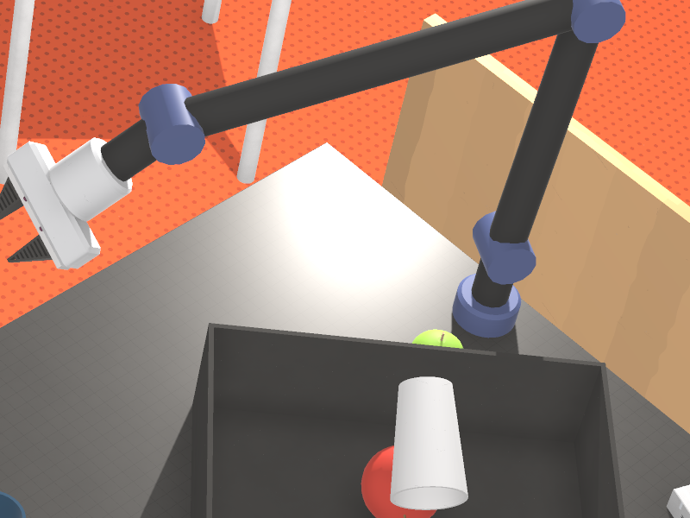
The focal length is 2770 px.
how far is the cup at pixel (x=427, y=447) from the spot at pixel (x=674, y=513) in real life 1.1 ft.
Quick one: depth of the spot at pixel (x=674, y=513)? 9.2 ft.
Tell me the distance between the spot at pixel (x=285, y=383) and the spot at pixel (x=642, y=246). 1.6 ft.
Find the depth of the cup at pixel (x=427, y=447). 8.6 ft.
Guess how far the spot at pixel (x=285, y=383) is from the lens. 9.1 ft.
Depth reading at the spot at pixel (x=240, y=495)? 8.9 ft.
